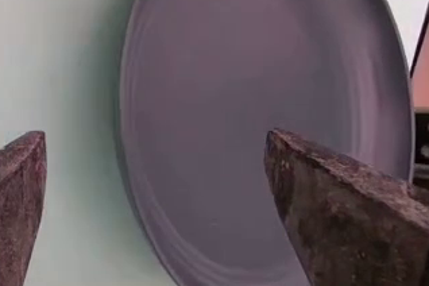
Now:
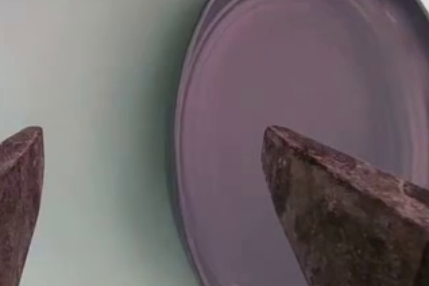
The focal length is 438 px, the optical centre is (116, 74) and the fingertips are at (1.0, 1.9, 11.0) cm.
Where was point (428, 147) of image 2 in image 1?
[375, 124]
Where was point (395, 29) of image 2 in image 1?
out of view
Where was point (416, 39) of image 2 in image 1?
[366, 9]
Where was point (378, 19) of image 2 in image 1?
out of view
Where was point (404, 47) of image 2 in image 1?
[354, 17]
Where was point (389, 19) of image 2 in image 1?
out of view
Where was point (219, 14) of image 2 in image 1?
out of view
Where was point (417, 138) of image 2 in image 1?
[366, 115]
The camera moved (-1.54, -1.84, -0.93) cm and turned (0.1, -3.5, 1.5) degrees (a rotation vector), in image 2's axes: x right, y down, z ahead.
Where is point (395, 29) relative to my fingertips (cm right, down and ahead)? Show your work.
Match in image 1: out of view, so can't triangulate
Depth ≈ 23.5 cm
Right of the camera ≈ 15.2 cm
Down from the camera ≈ -2.5 cm
From the fingertips = (right, down, depth) - fingertips = (15.2, -2.5, 23.5) - (1.0, 1.9, 11.0) = (14.2, -4.4, 12.5) cm
If I closed now, would that point be between the fingertips? no
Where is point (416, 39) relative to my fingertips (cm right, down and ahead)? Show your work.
Match in image 1: (366, 9)
Lens distortion: small
With the camera's turn undone = (366, 9) rotated by (-0.1, 3.5, -1.5) degrees = (401, 0)
Shift in y = 0 - 39 = -39 px
Pixels from centre = 0 - 74 = -74 px
Depth = (focal length · move down - pixels from centre · move ahead) / shift = (438 · (-1.84) - (-74) · (-0.93)) / (-39) = (-805.92 - 68.82) / (-39) = -874.74 / (-39) = 22.4 cm
Right of the camera ≈ 15.5 cm
Down from the camera ≈ -1.8 cm
From the fingertips = (right, down, depth) - fingertips = (15.5, -1.8, 22.4) - (1.0, 1.9, 11.0) = (14.5, -3.7, 11.4) cm
If I closed now, would that point be between the fingertips? no
